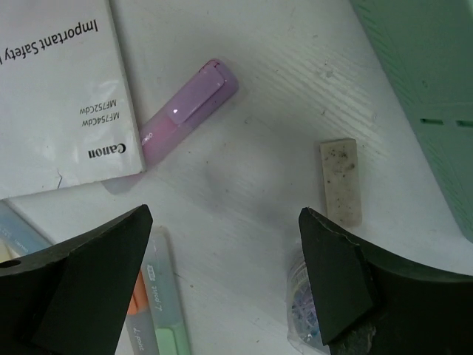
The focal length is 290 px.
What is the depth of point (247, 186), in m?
0.195
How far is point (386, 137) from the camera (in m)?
0.172
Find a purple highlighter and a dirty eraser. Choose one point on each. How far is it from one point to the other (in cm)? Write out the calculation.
Purple highlighter: at (189, 110), depth ≈ 18.0 cm
Dirty eraser: at (341, 181), depth ≈ 17.2 cm
Difference across the image ≈ 10.2 cm
Depth difference = 18.0 - 17.2 = 0.8 cm
Straight-line distance = √(difference across the image² + depth difference²) = √(10.2² + 0.8²) = 10.2 cm
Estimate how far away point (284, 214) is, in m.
0.195
